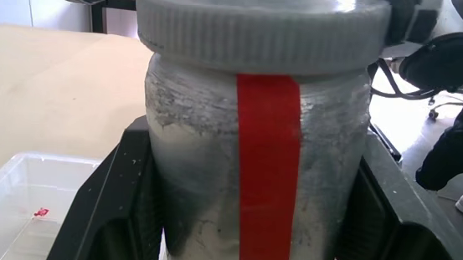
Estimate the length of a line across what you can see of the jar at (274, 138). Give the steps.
Physical size ~ 4.2 cm
Opposite edges: (151, 138), (365, 138)
Size in the image = 365 - 151 = 214 px
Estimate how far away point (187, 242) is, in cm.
6.9
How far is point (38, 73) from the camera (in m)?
0.469
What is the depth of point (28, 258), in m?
0.200
